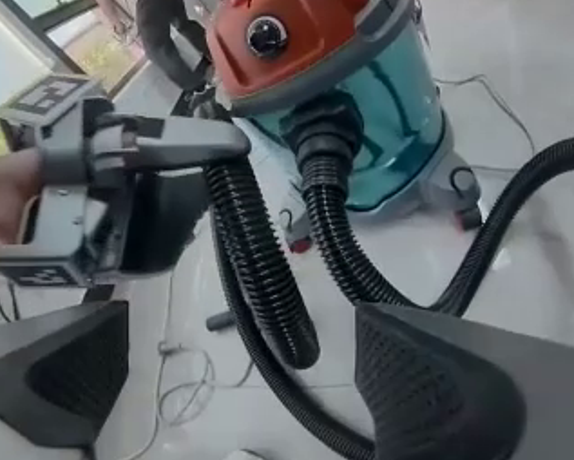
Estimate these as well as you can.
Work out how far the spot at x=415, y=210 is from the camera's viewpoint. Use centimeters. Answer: 48.1 cm
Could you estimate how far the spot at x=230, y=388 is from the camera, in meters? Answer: 0.490 m
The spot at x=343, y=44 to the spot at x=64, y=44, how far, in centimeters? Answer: 188.6 cm
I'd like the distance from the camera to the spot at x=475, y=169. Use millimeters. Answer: 446 mm
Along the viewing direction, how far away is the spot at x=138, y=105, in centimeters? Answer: 120.4 cm
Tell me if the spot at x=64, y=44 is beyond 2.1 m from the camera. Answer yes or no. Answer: no
